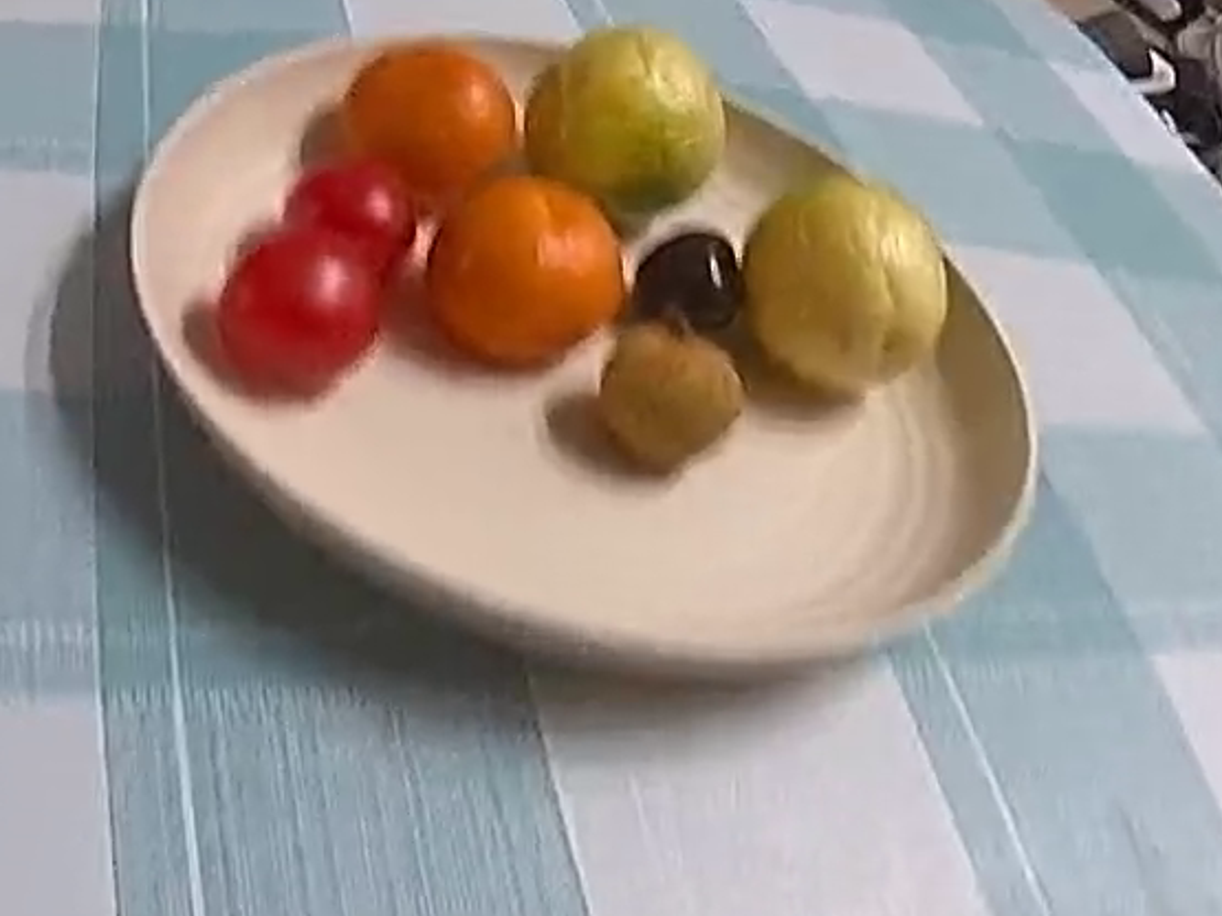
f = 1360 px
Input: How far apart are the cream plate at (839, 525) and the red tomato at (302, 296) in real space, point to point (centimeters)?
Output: 13.2 cm
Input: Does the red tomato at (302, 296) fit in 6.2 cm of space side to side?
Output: yep
